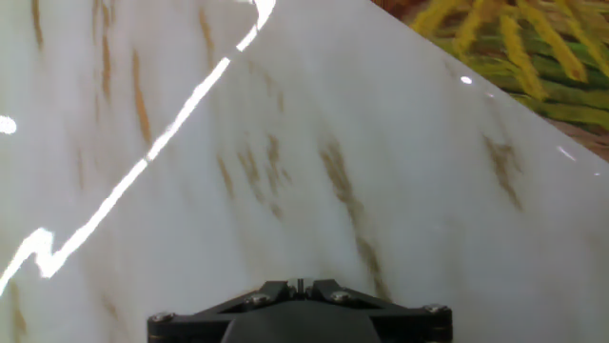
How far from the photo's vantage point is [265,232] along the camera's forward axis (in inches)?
11.08

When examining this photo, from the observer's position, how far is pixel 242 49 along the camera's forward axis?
29.5cm

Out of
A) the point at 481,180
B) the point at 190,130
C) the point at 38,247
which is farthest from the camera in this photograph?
the point at 38,247

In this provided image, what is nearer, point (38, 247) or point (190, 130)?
point (190, 130)

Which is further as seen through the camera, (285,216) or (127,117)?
(127,117)

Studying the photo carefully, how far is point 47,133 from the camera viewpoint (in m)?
0.327

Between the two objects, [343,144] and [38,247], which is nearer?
[343,144]

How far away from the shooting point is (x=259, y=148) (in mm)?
287

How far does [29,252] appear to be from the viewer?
0.323m

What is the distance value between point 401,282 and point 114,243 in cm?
19.9

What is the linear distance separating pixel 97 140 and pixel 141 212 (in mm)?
65

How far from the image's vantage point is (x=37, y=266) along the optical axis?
0.321 m

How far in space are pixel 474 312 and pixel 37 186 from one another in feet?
1.040

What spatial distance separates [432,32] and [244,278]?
19.7 centimetres

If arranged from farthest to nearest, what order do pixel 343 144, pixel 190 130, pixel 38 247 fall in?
pixel 38 247, pixel 190 130, pixel 343 144

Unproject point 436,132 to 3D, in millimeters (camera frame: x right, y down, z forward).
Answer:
(78, -21, 261)

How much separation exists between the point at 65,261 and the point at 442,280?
0.263m

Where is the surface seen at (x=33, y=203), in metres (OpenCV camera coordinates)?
(-0.206, 0.027, 0.326)

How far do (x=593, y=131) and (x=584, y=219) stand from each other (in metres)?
0.049

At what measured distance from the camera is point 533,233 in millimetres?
244

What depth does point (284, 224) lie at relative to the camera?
279mm

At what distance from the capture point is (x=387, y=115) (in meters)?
0.269

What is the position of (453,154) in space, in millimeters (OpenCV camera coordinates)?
(87, -8, 258)
